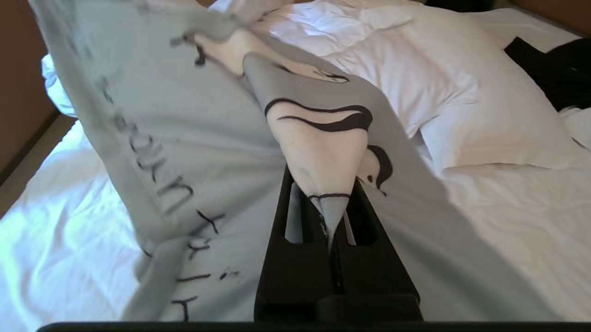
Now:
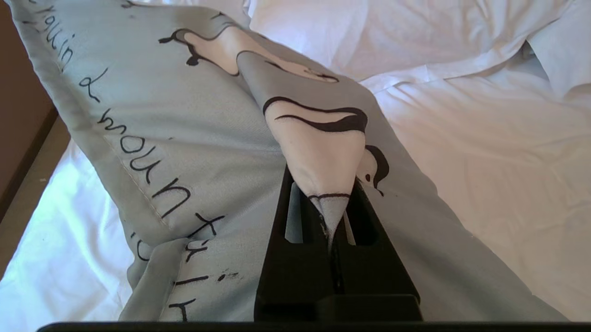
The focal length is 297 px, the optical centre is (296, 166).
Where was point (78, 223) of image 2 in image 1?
[13, 267]
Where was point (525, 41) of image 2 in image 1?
[418, 129]
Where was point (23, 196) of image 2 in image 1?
out of view
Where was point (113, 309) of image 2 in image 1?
out of view
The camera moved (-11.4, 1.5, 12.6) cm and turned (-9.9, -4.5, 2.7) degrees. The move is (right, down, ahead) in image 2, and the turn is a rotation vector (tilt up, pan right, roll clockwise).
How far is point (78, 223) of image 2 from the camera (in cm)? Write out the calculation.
In image 1: (13, 267)
Lens distortion: small
Corrected for the turn = (13, 267) rotated by (9.9, 4.5, -2.7) degrees = (68, 219)
Disparity in x = 68 − 78 = -10 px
Pixels from centre = 68 − 296 = -228 px
Depth = (focal length × move right − pixels from centre × move ahead) ÷ disparity = (297 × (-11.4) − (-228) × 12.6) ÷ (-10) = (-3385.8 − (-2872.8)) ÷ (-10) = -513 ÷ (-10) = 51.3 cm
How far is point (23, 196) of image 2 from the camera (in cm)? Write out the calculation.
In image 1: out of view, so can't triangulate
Estimated depth ≈ 132.3 cm
